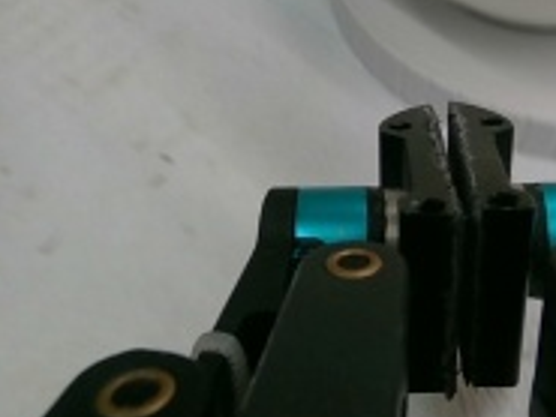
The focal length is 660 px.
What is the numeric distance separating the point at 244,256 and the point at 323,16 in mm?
95

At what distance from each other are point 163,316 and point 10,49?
0.116 metres

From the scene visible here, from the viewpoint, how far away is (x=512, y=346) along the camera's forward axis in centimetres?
9.3

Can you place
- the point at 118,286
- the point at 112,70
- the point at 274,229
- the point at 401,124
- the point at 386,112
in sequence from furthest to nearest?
the point at 112,70 > the point at 386,112 > the point at 118,286 > the point at 401,124 > the point at 274,229

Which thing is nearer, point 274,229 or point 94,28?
point 274,229

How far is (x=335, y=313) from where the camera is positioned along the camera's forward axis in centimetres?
6.7

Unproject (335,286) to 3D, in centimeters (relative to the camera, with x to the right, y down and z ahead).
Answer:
(0.6, 0.8, 7.1)

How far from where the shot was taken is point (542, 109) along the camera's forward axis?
0.173 metres

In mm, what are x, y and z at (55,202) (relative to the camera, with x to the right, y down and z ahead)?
(-60, -2, 191)

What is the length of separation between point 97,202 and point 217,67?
0.058m

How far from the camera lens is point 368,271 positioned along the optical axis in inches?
2.93

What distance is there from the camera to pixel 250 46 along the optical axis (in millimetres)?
217

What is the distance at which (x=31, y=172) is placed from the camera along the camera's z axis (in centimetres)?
19.8

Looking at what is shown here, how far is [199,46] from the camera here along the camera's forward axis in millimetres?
220

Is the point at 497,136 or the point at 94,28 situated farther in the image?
the point at 94,28

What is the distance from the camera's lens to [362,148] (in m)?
0.189

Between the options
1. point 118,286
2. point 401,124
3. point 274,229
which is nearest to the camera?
point 274,229

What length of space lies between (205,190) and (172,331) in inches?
1.64

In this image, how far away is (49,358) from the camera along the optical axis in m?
0.166

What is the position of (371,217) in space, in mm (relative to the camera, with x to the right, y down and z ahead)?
(14, 1, 93)

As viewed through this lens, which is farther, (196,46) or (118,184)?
(196,46)

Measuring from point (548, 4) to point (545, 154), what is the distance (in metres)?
0.042

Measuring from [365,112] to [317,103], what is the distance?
15 mm
